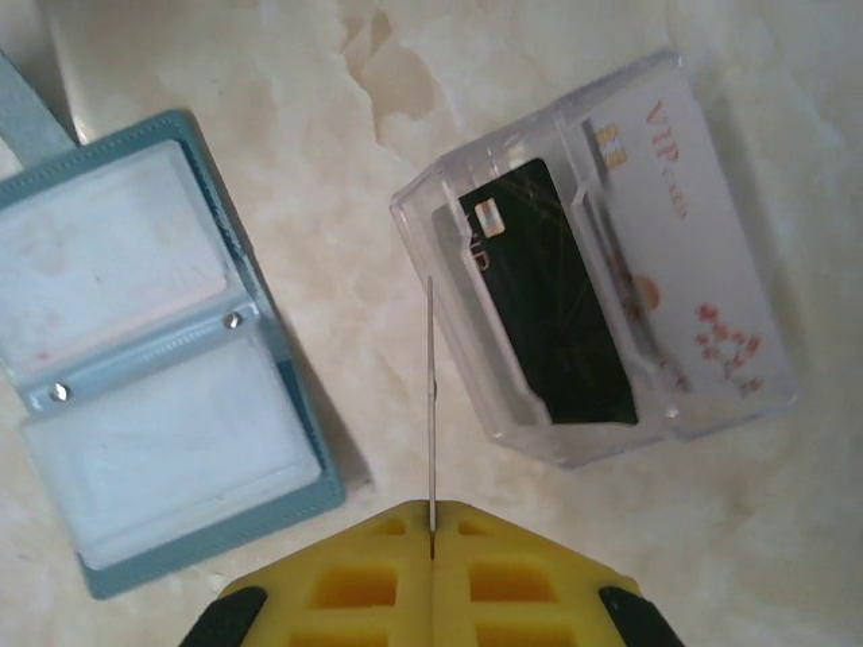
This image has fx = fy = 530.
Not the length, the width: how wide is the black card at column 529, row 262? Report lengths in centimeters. roughly 3.0cm
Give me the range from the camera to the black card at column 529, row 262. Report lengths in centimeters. The black card at column 529, row 262 sits about 16.0cm away.
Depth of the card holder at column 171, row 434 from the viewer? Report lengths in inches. Depth: 7.4in.
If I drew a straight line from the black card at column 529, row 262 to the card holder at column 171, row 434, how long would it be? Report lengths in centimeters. Around 13.8cm, point to point.
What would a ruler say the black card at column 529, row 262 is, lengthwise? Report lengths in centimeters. I'd put the black card at column 529, row 262 at 8.1cm.
